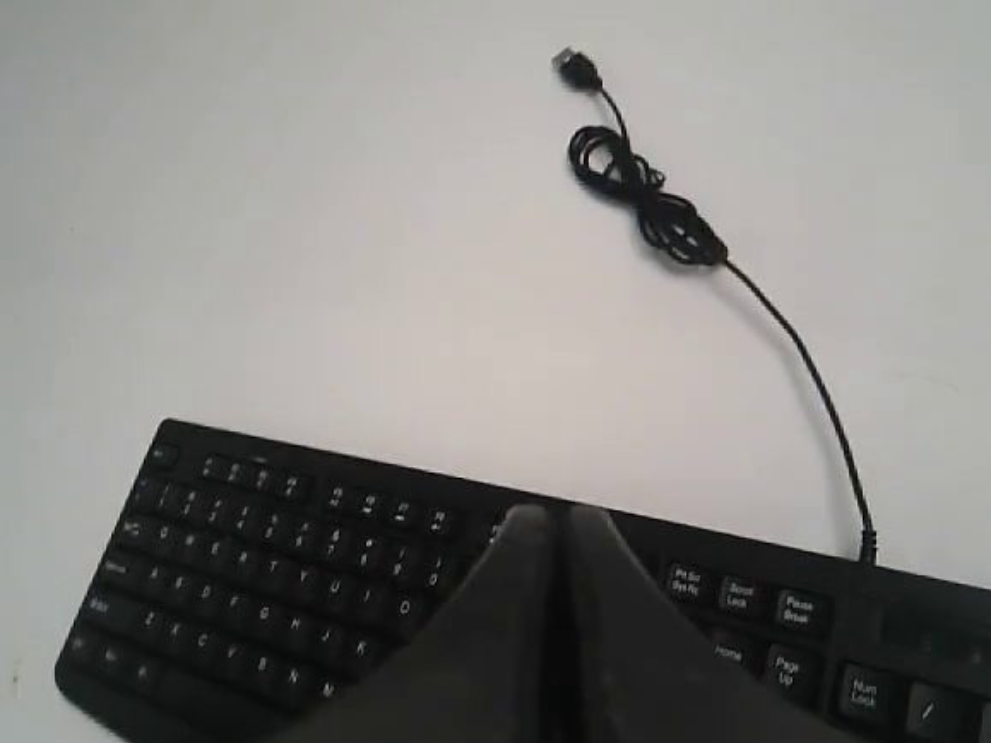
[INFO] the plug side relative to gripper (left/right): right
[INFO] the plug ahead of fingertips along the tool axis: 40 cm
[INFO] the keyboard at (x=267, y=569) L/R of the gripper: left
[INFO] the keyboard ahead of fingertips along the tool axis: 23 cm
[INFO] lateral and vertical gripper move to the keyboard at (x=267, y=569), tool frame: left 12 cm, down 14 cm
